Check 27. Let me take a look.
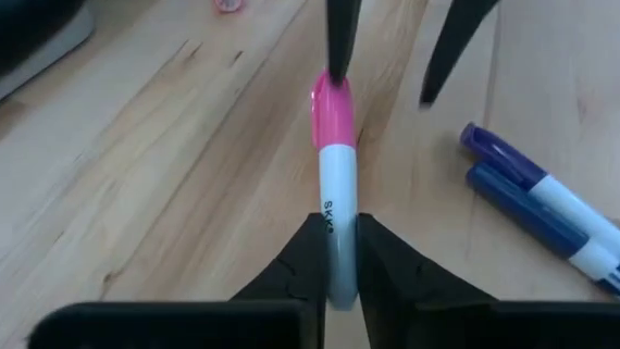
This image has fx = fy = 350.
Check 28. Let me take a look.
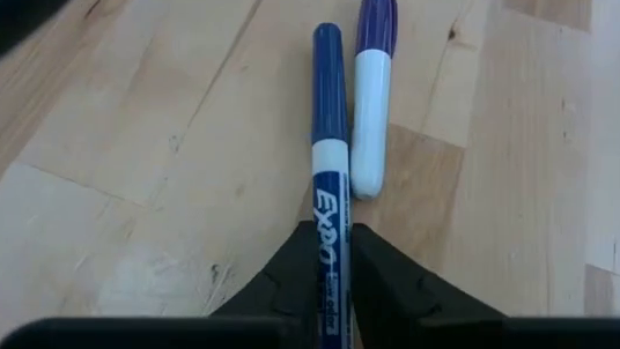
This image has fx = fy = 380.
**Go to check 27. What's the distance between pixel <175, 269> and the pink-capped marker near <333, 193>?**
The pink-capped marker near <333, 193> lies at a distance from pixel <175, 269> of about 7.4 cm.

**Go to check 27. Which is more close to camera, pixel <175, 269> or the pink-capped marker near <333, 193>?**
Comparing how far pixel <175, 269> and the pink-capped marker near <333, 193> are from the camera, the nearer is the pink-capped marker near <333, 193>.

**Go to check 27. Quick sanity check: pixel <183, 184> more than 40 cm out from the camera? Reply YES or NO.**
NO.

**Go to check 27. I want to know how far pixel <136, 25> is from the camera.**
Judging by eye, pixel <136, 25> is 22.8 cm from the camera.

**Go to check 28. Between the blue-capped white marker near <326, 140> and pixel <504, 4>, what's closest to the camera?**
In the depth comparison of the blue-capped white marker near <326, 140> and pixel <504, 4>, the closer one is the blue-capped white marker near <326, 140>.

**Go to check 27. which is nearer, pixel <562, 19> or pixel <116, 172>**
The nearer to the camera, of pixel <562, 19> and pixel <116, 172>, is pixel <116, 172>.

